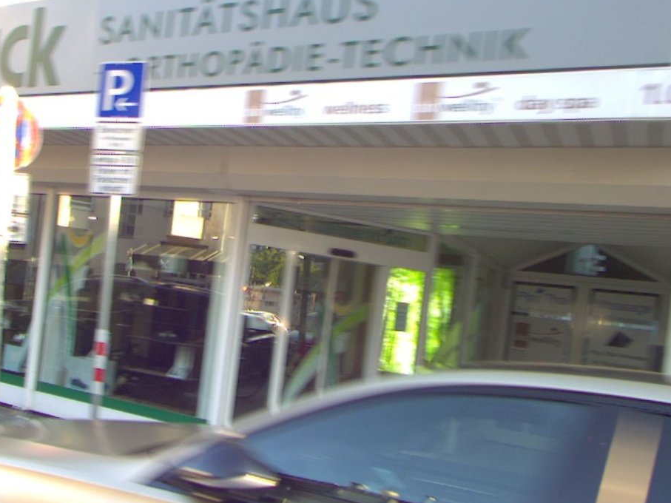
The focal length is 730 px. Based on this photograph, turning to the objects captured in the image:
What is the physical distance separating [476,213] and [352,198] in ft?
3.31

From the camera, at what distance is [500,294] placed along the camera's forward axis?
11415 millimetres

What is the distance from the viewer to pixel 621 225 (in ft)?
20.6

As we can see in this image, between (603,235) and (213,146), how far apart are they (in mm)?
3453

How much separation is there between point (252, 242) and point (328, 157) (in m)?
1.25

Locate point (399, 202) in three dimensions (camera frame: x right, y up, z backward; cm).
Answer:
(50, 38, -634)

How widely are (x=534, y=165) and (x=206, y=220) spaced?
8.04 meters

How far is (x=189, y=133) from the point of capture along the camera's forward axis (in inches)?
239

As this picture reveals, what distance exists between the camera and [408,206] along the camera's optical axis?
21.2ft

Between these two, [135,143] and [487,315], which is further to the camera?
[487,315]

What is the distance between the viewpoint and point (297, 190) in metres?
6.51

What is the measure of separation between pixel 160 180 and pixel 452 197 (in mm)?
2802

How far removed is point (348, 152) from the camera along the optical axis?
6.32 metres

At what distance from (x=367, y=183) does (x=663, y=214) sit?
6.91 feet

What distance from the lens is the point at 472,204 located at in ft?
20.1

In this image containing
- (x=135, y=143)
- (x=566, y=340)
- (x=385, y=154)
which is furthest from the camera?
(x=566, y=340)

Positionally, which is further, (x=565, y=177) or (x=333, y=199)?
(x=333, y=199)

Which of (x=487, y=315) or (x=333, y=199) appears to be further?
(x=487, y=315)

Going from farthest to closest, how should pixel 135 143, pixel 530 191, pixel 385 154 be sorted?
pixel 385 154, pixel 530 191, pixel 135 143

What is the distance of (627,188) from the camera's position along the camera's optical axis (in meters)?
5.54

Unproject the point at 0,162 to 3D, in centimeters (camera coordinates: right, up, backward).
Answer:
(-273, 72, -567)

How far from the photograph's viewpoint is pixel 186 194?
7306 mm

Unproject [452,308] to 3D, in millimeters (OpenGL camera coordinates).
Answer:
(1721, -853, -11609)
